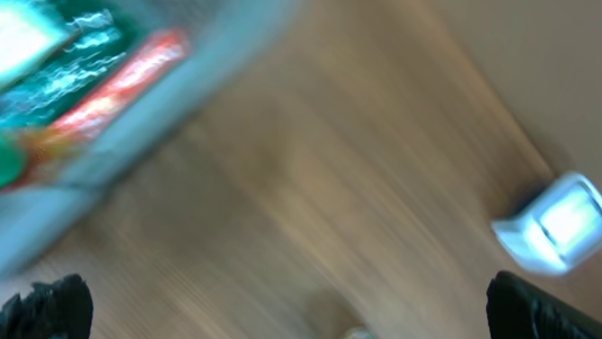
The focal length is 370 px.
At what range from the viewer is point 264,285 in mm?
460

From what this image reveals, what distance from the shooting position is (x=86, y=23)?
370 millimetres

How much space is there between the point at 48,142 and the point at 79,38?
0.109 meters

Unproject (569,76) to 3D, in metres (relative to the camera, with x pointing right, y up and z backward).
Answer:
(0.349, 0.121, -0.471)

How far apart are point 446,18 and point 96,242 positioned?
1.827 ft

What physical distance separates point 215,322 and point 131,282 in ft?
0.361

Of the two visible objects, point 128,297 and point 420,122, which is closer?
point 128,297

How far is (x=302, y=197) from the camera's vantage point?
0.478 meters

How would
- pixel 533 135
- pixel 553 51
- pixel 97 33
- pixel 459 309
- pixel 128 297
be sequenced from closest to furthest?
pixel 97 33 < pixel 128 297 < pixel 553 51 < pixel 459 309 < pixel 533 135

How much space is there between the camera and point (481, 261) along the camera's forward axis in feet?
1.805

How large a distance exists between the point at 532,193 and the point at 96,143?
621mm

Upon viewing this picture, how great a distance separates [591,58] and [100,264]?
62.4 cm

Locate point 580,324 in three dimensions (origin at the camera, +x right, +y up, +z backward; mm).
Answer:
(52, -29, -68)

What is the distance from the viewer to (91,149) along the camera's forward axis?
374mm

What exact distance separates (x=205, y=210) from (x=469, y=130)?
15.87 inches

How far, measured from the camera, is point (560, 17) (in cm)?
42.4

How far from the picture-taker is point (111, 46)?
378mm

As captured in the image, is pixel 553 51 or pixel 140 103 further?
pixel 553 51

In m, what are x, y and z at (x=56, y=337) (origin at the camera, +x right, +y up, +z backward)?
(-0.056, -0.038, -0.083)

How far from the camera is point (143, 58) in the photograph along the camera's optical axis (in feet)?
1.268

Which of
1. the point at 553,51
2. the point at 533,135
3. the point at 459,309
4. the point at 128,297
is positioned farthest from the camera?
the point at 533,135

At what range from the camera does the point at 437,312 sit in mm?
526

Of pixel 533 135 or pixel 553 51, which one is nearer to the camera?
pixel 553 51
